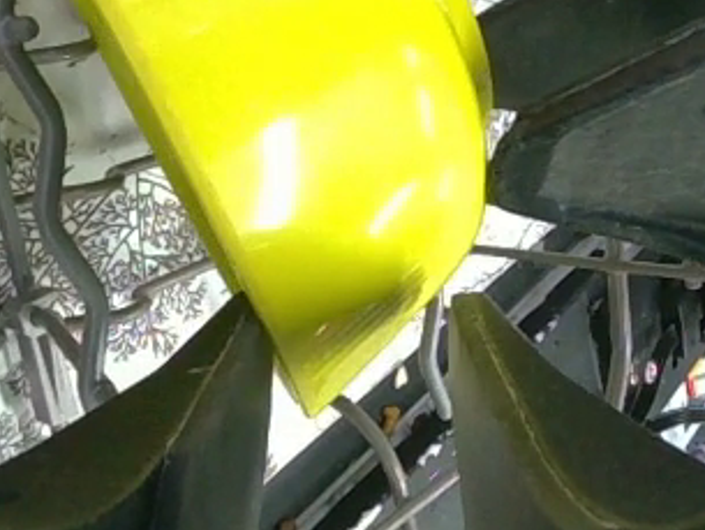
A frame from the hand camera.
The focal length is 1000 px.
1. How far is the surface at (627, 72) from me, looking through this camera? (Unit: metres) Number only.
0.144
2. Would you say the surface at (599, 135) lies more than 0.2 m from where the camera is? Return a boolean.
false
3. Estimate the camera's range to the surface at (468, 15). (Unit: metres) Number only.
0.149
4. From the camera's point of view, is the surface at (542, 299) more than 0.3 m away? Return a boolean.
true
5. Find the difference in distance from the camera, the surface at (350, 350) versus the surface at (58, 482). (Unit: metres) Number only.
0.068
